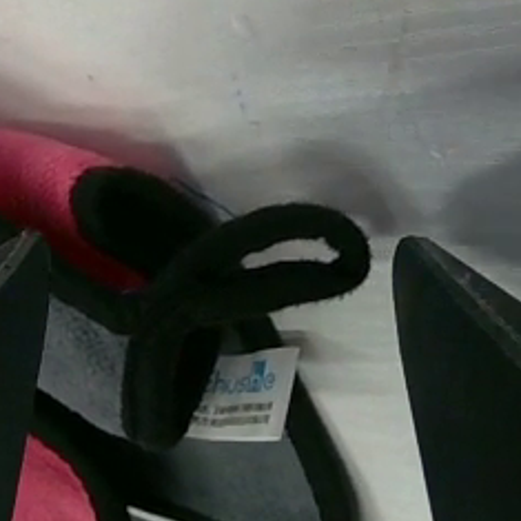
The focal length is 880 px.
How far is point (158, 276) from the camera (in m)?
0.175
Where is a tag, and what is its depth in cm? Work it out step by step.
Location: (242, 406)
Endpoints: (242, 355), (242, 440)
Size in pixels = 440 − 355 = 85 px
Physical size ≈ 2.0 cm
Distance = focal length × physical size / size in pixels = 880 × 2.0 / 85 = 20.7 cm
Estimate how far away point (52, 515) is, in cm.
27.5
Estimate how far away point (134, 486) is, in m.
0.289
